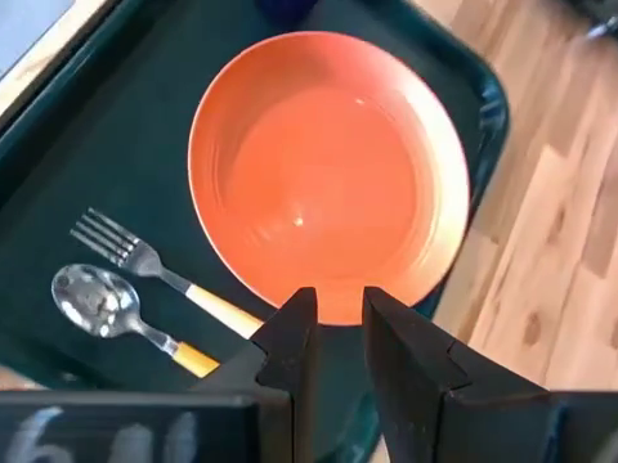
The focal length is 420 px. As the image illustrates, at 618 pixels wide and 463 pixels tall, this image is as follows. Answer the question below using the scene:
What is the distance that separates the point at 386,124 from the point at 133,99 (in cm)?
22.6

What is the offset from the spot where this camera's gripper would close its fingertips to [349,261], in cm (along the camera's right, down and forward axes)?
(2.6, 0.6, 25.4)

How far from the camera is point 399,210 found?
0.390 metres

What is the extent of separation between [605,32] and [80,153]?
2.029ft

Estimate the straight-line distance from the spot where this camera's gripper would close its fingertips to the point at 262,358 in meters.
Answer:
0.046

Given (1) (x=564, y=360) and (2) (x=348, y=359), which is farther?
(1) (x=564, y=360)

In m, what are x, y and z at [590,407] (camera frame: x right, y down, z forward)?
(0.024, 0.015, 0.035)

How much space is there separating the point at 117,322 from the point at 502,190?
0.389m

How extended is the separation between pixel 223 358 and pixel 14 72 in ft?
0.885

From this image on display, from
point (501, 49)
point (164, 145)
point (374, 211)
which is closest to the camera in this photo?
point (164, 145)

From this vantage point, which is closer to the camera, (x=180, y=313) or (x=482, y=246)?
(x=180, y=313)

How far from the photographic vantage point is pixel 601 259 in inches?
18.54

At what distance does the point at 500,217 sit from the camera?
0.437 meters

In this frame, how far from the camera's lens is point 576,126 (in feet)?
1.628

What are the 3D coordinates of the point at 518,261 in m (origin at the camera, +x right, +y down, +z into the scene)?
(0.218, 0.032, 0.434)

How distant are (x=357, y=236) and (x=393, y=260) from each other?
40 millimetres

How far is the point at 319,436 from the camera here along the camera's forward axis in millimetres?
335

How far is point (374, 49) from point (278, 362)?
366mm

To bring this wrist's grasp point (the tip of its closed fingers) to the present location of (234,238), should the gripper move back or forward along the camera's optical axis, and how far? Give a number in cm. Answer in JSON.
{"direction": "forward", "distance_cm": 21.0}

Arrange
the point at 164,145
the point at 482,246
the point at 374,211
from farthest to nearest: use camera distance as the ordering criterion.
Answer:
the point at 482,246
the point at 374,211
the point at 164,145

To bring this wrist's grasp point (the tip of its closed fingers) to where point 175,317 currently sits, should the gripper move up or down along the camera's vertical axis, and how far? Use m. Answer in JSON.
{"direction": "down", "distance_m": 0.045}

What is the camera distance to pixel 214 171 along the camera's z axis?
32.6cm

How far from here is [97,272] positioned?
29.4cm

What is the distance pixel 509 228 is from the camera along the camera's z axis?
1.437 feet

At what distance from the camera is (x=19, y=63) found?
0.316 metres

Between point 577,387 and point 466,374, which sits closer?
point 466,374

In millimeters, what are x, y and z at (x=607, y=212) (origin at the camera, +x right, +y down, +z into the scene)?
(349, -22, 487)
